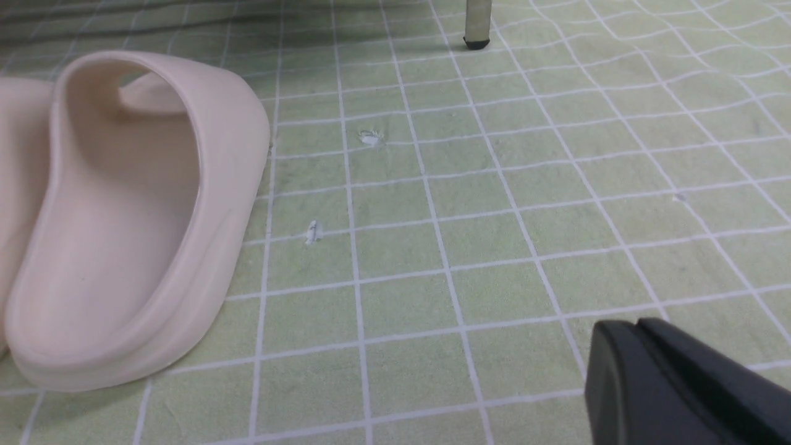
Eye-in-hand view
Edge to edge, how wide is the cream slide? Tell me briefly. Approximately 10.0 cm.
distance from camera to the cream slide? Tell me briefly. Looks like 31.3 cm.
